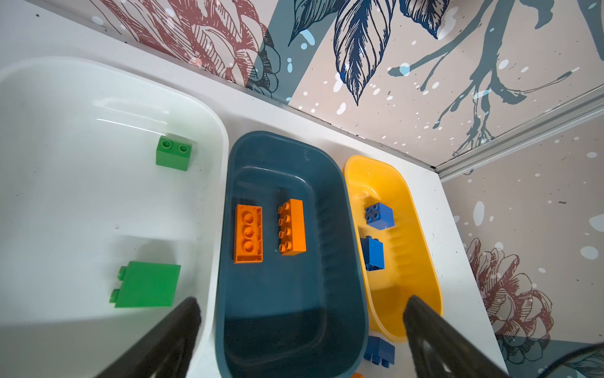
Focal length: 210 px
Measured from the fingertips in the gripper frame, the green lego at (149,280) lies 12.3 centimetres left, 5.6 centimetres down and 6.3 centimetres forward.
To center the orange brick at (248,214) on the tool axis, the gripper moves 6.2 centimetres left and 6.2 centimetres down.
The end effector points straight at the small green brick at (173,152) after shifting 13.3 centimetres left and 1.5 centimetres up.
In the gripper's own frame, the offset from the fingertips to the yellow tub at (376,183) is 15.4 centimetres right, 9.8 centimetres down and 31.2 centimetres forward.
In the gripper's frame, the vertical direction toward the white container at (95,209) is down.
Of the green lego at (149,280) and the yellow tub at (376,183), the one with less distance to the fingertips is the green lego.
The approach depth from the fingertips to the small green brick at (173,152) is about 15.5 centimetres.
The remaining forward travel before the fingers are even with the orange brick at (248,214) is 15.9 centimetres.
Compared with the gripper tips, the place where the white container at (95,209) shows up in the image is higher.
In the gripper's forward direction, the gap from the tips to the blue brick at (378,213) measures 25.1 centimetres.
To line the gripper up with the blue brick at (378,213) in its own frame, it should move 14.1 centimetres right and 12.3 centimetres down.
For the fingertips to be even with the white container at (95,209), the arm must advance 10.8 centimetres.
